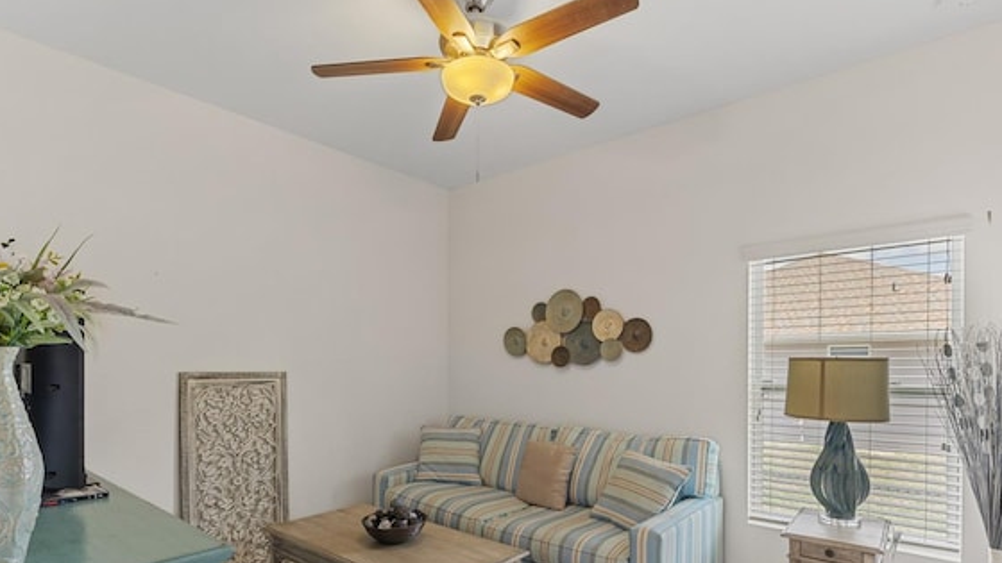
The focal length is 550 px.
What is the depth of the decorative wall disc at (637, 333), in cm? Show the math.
Opposite edges: (635, 317), (635, 353)
Physical span ~ 23.2 cm
Span in pixels = 353 - 317 = 36 px
Distance from the camera = focal length * physical span / span in pixels = 550 * 23.2 / 36 = 354.4 cm
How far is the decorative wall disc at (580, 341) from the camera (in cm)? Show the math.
Opposite edges: (582, 322), (582, 365)
Physical span ~ 29.9 cm
Span in pixels = 365 - 322 = 43 px
Distance from the camera = focal length * physical span / span in pixels = 550 * 29.9 / 43 = 382.4 cm
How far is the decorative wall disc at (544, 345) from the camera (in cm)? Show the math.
Opposite edges: (544, 321), (544, 364)
Physical span ~ 31.3 cm
Span in pixels = 364 - 321 = 43 px
Distance from the camera = focal length * physical span / span in pixels = 550 * 31.3 / 43 = 400.3 cm
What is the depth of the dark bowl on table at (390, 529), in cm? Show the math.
Opposite edges: (362, 526), (426, 517)
Physical span ~ 29.8 cm
Span in pixels = sqrt((426 - 362)**2 + (526 - 517)**2) = 65 px
Distance from the camera = focal length * physical span / span in pixels = 550 * 29.8 / 65 = 252.2 cm
